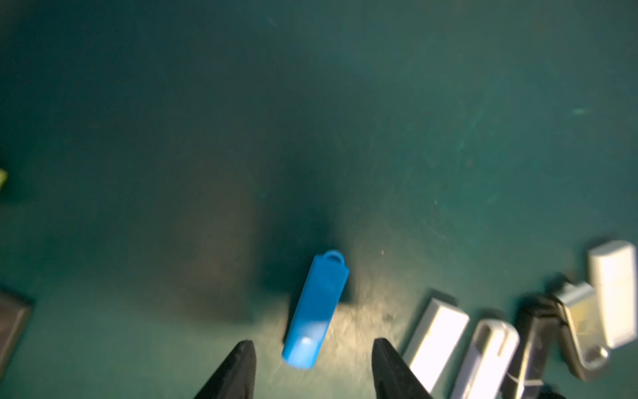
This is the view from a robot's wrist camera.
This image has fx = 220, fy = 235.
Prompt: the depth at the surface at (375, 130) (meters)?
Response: 0.095 meters

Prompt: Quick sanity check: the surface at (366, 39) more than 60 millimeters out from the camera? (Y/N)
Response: Y

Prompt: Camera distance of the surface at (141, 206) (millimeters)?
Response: 93 millimeters

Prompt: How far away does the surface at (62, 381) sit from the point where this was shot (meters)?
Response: 0.106 meters

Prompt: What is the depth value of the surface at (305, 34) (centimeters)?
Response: 8.6 centimeters

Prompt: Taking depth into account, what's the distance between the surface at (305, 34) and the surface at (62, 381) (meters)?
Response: 0.183 meters

